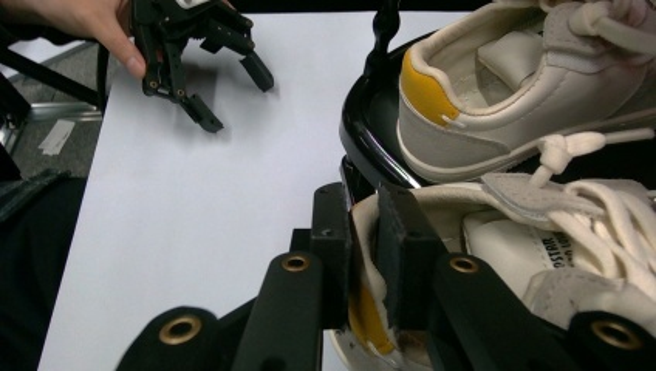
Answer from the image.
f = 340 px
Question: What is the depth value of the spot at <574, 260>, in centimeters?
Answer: Close to 8.8 cm.

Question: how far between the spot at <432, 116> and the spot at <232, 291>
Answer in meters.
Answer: It comes to 0.194 m.

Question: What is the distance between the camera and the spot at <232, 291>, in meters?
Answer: About 0.254 m.

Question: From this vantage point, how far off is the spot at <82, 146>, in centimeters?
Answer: Depth: 114.7 cm.

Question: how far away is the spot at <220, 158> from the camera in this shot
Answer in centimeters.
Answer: The spot at <220, 158> sits about 32.2 cm away.

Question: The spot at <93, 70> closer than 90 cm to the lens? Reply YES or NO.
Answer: NO

